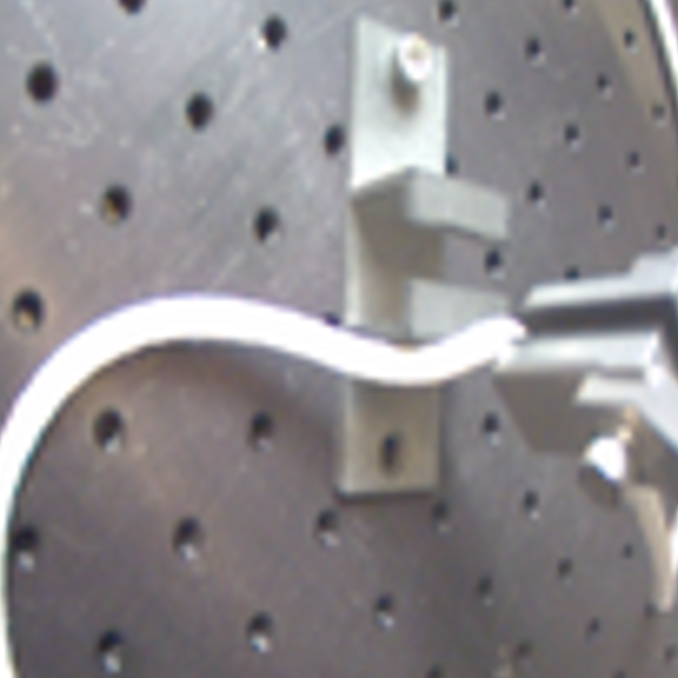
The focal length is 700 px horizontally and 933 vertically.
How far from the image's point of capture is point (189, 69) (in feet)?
0.473

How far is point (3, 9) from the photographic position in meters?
0.123

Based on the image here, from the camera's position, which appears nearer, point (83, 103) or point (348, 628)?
point (83, 103)

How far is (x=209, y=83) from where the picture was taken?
14.7cm

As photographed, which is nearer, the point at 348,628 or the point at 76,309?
the point at 76,309

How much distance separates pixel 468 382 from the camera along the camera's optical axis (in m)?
0.185

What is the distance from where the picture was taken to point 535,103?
199mm

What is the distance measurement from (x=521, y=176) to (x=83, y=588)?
0.468 ft

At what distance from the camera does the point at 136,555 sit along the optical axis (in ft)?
0.449

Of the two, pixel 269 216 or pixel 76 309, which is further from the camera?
pixel 269 216

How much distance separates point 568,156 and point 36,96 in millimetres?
152

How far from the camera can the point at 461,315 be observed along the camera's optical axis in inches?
5.81

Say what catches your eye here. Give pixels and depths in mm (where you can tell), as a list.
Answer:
- slotted metal fixture (402, 249): 169 mm
- cable (216, 315)

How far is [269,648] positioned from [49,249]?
8.1 cm

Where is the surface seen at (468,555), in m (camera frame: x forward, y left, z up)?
(0.184, -0.035, -0.044)

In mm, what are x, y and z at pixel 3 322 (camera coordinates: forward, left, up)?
(124, 64, 3)

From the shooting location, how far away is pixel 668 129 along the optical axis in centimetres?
23.8

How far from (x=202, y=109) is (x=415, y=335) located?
63 millimetres
